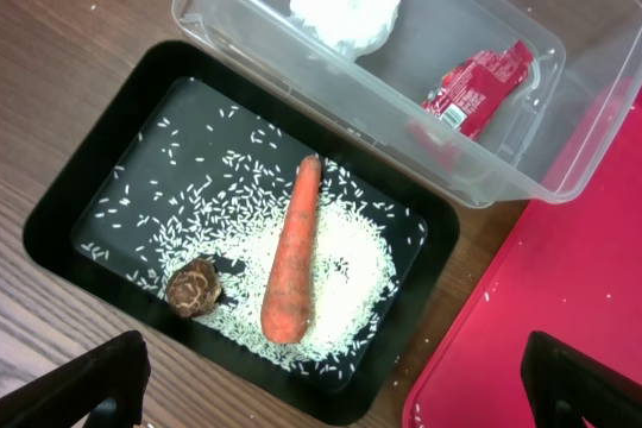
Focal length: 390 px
<question>If the hand keeps moving straight where it points, how far until the fingertips are level with the black tray at (64, 225) (centimeters)?</question>
<answer>17.8</answer>
<question>What's the distance between the gripper's fingertips and the carrot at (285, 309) (centimeters)?</question>
<answer>18.6</answer>
<question>how much left or right till im lined up with the black tray at (64, 225)
[centimeters] Positive means right.</question>
<answer>-20.1</answer>
